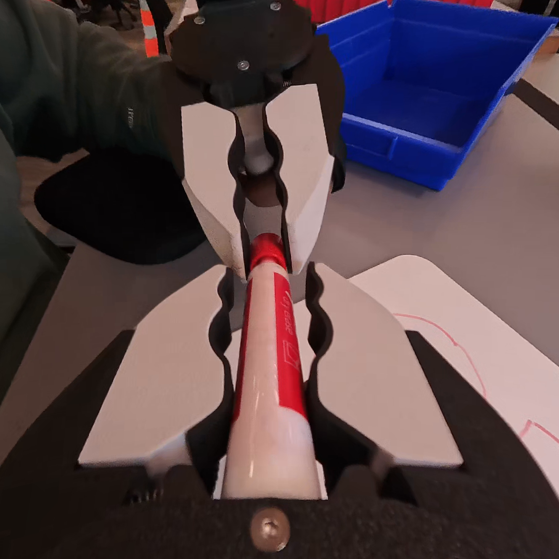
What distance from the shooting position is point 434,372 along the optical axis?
80 mm

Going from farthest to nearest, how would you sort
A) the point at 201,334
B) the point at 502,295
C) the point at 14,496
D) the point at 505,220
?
1. the point at 505,220
2. the point at 502,295
3. the point at 201,334
4. the point at 14,496

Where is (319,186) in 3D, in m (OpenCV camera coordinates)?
(0.017, -0.040, 0.153)

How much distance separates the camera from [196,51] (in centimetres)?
17.7

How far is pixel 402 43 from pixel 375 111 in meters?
0.139

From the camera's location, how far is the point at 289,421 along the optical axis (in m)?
0.064

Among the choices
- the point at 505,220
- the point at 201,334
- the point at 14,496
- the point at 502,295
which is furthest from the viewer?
the point at 505,220

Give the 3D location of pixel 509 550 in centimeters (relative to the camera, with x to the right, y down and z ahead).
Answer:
(3.4, 4.1, 5.0)

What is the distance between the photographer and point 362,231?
31.8cm

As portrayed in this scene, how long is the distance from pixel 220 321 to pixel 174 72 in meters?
0.148

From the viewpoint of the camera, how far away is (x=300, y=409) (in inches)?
2.73

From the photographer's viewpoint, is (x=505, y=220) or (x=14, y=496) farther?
(x=505, y=220)

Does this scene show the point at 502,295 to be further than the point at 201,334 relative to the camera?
Yes

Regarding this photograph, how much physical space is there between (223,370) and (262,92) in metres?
0.157

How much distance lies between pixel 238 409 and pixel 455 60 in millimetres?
617

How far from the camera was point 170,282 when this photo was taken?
268 mm

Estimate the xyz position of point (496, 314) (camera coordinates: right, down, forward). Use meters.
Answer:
(0.160, 0.028, 0.255)

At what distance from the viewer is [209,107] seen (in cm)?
17.0

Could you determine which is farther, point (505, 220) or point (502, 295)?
point (505, 220)

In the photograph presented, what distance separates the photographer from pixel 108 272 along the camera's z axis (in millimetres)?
274

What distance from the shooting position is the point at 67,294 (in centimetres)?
25.7

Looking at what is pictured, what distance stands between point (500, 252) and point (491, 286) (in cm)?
4.7

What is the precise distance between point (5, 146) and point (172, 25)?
100.3 cm
